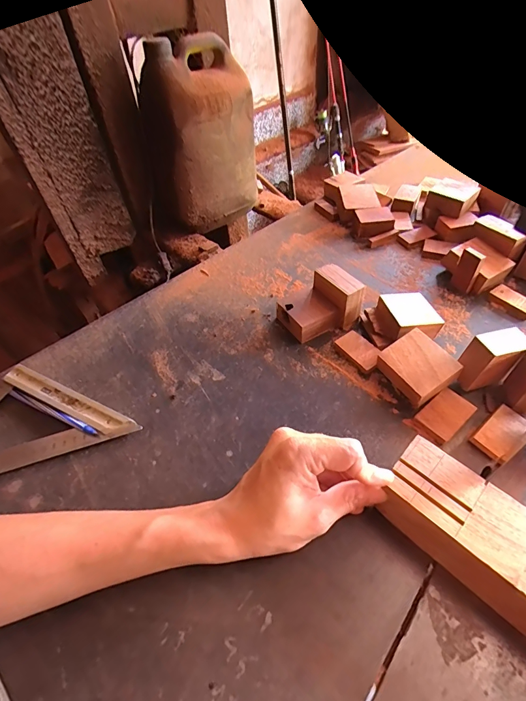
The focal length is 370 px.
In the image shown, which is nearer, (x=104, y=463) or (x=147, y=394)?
(x=104, y=463)

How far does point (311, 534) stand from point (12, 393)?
1.174ft

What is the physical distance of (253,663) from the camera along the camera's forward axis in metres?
0.256

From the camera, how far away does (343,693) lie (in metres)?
0.243

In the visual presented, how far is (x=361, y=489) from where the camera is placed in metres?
0.283

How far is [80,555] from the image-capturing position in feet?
0.834

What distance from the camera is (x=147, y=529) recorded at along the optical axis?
26.4 centimetres

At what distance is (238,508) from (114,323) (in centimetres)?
32.6

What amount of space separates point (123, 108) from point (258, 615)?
731 millimetres

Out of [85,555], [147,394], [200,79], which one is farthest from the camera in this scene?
[200,79]

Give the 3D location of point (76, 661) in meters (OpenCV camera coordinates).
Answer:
(-0.134, 0.223, 0.263)

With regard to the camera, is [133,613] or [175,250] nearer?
[133,613]

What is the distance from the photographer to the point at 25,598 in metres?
0.252

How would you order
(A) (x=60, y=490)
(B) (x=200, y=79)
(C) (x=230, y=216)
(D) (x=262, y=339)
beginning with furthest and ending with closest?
(C) (x=230, y=216), (B) (x=200, y=79), (D) (x=262, y=339), (A) (x=60, y=490)

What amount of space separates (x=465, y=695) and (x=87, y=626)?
268 mm

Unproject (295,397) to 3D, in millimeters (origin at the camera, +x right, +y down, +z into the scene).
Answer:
(35, 51, 397)

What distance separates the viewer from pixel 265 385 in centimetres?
41.1

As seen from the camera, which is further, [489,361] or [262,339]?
[262,339]

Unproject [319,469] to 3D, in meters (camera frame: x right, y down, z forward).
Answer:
(0.041, 0.086, 0.266)

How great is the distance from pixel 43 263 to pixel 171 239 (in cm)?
54.0

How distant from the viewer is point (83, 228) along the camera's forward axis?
658mm

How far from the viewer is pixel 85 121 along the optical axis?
0.580 m

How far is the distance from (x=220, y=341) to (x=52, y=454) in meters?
0.216
